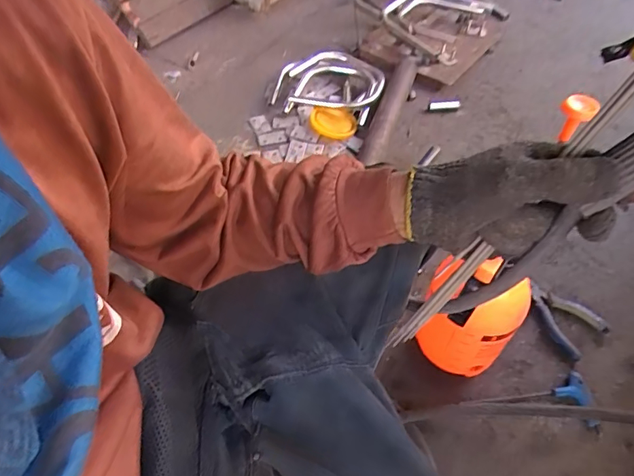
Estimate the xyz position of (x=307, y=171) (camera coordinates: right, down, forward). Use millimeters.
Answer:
(-8, -54, 371)

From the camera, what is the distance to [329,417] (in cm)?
43.2

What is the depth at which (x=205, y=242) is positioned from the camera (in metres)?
0.375

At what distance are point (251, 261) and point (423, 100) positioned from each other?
3.010ft

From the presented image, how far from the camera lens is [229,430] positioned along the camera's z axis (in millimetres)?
436

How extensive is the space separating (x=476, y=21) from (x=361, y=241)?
1.323m

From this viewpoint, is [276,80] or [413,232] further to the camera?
[276,80]

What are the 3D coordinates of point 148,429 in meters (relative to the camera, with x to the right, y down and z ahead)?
(-0.127, 0.144, 0.347)

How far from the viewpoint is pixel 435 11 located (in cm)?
145.1

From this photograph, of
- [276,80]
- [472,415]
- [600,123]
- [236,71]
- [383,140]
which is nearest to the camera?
[600,123]

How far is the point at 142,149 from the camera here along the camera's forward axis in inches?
11.45

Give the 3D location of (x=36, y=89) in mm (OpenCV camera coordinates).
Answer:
(-129, -68, 211)

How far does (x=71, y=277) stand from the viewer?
18.4 centimetres

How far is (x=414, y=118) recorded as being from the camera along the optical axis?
3.991ft

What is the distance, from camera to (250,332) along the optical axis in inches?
17.33

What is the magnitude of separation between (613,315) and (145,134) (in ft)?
2.977

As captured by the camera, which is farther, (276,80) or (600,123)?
(276,80)

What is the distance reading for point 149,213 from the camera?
335mm

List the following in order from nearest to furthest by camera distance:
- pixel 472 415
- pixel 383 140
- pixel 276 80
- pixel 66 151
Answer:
pixel 66 151 < pixel 472 415 < pixel 383 140 < pixel 276 80

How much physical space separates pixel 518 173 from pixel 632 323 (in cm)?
75.8

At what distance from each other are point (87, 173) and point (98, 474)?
19.6cm

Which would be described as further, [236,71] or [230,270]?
[236,71]

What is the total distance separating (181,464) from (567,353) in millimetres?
679
